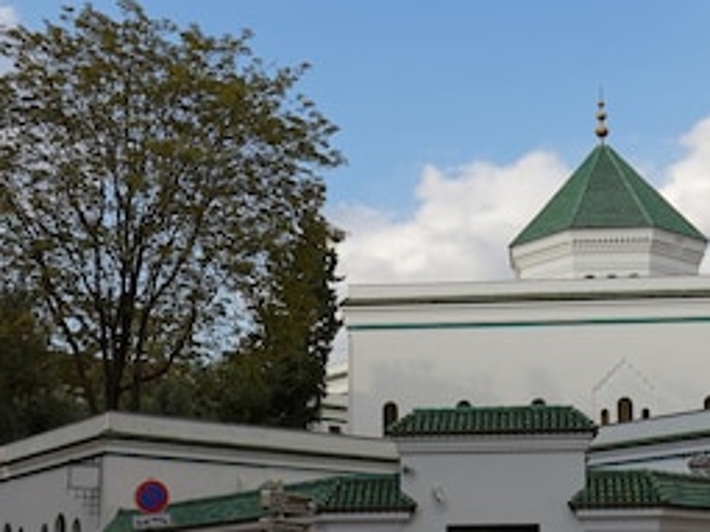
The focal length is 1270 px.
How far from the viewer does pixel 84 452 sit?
2757cm

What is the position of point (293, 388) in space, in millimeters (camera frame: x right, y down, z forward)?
(-2112, 4267, 44196)

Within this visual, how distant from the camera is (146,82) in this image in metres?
32.7

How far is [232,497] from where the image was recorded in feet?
74.9

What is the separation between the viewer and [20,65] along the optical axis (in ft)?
106

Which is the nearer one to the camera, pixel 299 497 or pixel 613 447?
pixel 299 497

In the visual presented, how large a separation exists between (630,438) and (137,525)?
11.7 meters

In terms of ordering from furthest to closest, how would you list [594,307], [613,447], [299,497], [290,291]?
1. [594,307]
2. [290,291]
3. [613,447]
4. [299,497]

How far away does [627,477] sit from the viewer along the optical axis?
19370mm

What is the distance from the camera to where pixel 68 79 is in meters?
32.4

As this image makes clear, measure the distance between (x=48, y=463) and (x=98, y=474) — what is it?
2609 millimetres

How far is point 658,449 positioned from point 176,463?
1089 cm

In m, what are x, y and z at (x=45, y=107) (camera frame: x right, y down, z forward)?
(-7.57, -3.86, 32.33)

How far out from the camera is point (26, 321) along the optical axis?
3187 cm

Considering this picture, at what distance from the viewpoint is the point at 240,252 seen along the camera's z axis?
33.8 m

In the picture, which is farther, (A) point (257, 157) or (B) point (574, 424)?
(A) point (257, 157)

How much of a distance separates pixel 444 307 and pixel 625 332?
252 inches

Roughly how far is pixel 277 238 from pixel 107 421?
28.0ft

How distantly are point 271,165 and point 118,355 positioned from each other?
20.8 ft

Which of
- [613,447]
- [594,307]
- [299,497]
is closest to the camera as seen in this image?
[299,497]

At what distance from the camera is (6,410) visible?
138ft

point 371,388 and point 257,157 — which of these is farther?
point 371,388

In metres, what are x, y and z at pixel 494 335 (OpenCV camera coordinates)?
(4.89, 2.45, 44.38)
